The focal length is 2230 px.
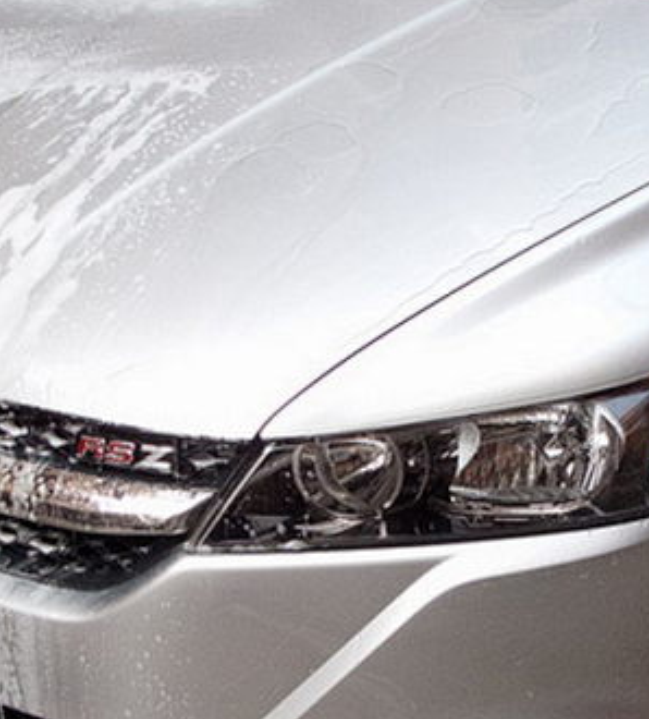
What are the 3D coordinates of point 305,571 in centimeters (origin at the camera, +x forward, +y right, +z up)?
(230, -2, -22)

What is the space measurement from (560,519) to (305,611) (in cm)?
28

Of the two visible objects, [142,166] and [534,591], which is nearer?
[534,591]

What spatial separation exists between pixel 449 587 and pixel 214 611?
25cm

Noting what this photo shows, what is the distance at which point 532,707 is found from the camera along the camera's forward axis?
2.33m

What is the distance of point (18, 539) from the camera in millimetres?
2455

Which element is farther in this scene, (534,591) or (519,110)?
(519,110)

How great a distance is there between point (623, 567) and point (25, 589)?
0.64 meters

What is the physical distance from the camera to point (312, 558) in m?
2.30

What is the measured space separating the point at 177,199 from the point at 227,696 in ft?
2.01

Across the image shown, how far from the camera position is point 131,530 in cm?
237

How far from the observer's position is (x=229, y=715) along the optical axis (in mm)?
2352

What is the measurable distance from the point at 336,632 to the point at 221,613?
121 mm

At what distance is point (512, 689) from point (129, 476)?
0.46 m

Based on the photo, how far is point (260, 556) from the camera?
2313mm

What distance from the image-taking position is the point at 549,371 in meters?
2.33

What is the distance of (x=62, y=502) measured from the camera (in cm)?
240

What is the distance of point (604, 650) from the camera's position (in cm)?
232

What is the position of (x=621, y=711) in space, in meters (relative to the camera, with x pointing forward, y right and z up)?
(2.35, 0.31, -0.37)

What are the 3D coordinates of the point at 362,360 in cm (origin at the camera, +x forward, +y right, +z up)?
(235, 4, 0)
